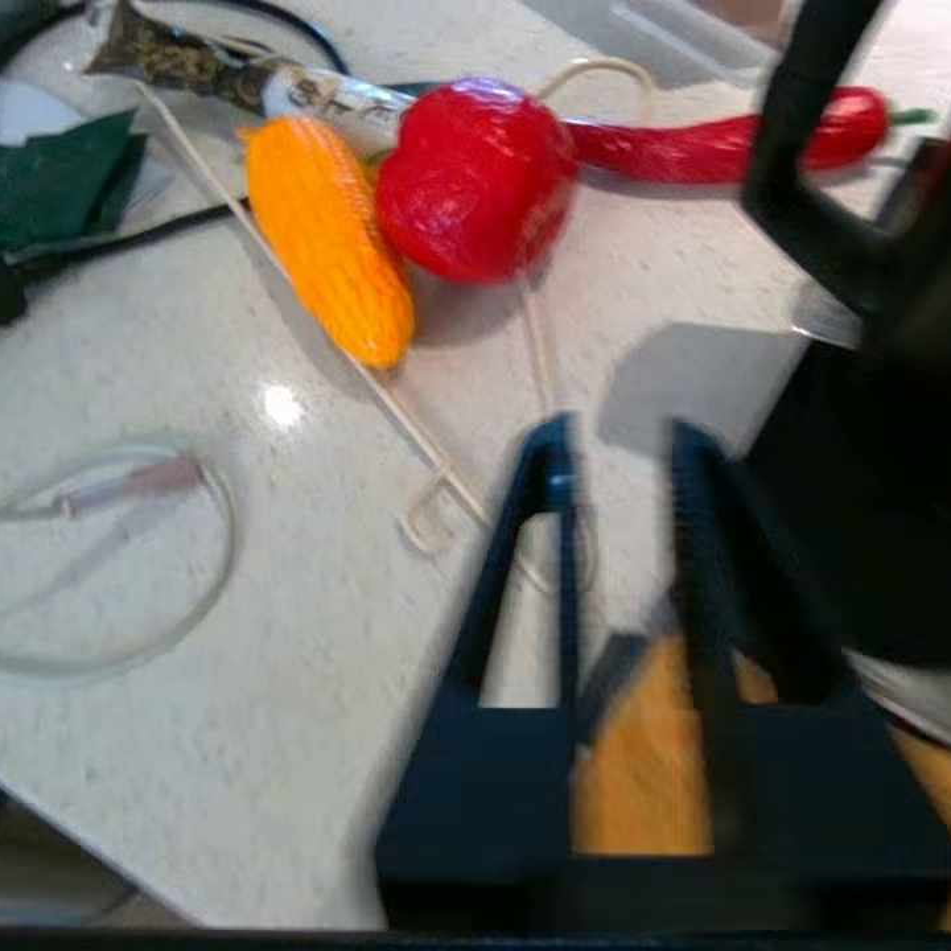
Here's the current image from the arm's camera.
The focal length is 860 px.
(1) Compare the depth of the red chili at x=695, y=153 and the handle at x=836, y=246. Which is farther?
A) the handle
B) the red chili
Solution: B) the red chili
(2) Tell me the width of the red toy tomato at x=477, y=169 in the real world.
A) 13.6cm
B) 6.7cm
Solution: B) 6.7cm
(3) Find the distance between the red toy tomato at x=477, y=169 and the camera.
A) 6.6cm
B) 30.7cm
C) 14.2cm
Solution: B) 30.7cm
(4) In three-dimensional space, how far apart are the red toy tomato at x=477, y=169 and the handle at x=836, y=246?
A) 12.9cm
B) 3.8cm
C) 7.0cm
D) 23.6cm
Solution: A) 12.9cm
